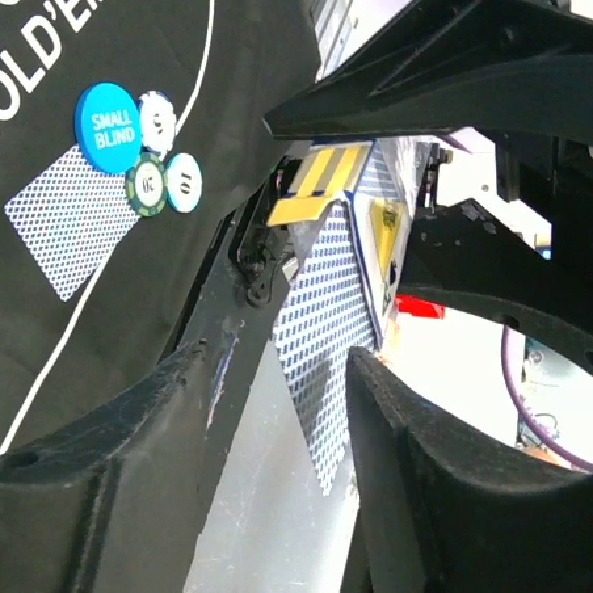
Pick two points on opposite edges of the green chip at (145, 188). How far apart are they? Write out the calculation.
Physical span: about 3.9 cm
Endpoints: (143, 154), (147, 216)
Span in pixels = sqrt((147 - 143)^2 + (216 - 154)^2) = 62 px
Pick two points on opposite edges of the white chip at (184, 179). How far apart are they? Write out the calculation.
Physical span: about 3.9 cm
Endpoints: (184, 154), (184, 211)
Span in pixels = 211 - 154 = 57 px
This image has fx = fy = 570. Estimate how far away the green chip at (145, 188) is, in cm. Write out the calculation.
Distance from the camera = focal length * physical span / span in pixels = 570 * 3.9 / 62 = 35.9 cm
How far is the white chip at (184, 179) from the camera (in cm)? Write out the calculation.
Distance from the camera = focal length * physical span / span in pixels = 570 * 3.9 / 57 = 39.0 cm
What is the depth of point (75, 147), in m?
0.304
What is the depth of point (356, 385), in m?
0.127
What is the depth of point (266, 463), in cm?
55.4
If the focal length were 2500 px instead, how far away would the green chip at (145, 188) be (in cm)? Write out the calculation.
Distance from the camera = focal length * physical span / span in pixels = 2500 * 3.9 / 62 = 157.3 cm
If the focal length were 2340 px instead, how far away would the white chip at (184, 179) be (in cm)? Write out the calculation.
Distance from the camera = focal length * physical span / span in pixels = 2340 * 3.9 / 57 = 160.1 cm
